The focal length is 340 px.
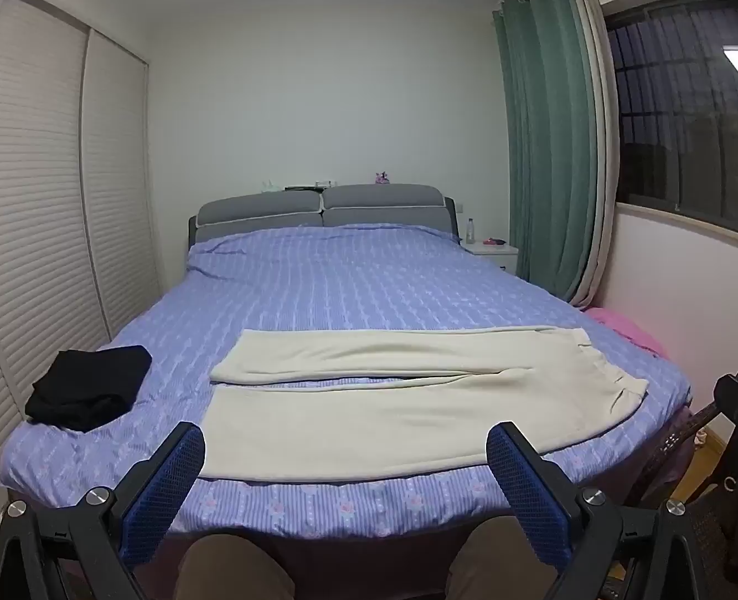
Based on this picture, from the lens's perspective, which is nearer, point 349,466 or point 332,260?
point 349,466

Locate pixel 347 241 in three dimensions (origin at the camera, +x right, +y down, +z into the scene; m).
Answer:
(-0.121, -0.346, 1.987)

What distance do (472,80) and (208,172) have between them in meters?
2.293

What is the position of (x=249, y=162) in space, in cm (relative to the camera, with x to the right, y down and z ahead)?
(-89.8, -108.1, 236.6)

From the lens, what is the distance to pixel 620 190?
1560mm

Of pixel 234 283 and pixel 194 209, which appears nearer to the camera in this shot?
pixel 234 283

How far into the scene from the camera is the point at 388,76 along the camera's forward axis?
2312 millimetres

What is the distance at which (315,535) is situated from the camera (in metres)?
0.393

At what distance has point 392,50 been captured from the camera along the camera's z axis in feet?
7.373

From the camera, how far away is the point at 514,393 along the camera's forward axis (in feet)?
2.079

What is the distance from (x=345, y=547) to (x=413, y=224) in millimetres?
2109

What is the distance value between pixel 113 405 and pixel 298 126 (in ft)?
7.802

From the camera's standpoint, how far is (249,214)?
87.01 inches

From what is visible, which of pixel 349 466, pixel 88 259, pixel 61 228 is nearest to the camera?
pixel 349 466

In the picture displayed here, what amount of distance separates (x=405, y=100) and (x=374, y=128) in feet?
1.192

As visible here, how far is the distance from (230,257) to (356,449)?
1.536 meters

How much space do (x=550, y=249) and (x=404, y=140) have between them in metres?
1.362

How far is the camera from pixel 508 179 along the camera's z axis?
2644 mm

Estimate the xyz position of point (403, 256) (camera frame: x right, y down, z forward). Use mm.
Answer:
(180, -229, 1767)

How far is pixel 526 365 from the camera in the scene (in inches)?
28.21

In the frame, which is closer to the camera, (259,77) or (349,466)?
(349,466)

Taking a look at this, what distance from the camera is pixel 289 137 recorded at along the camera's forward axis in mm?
2362

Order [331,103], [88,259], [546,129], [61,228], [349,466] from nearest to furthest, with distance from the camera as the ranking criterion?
[349,466]
[61,228]
[88,259]
[546,129]
[331,103]
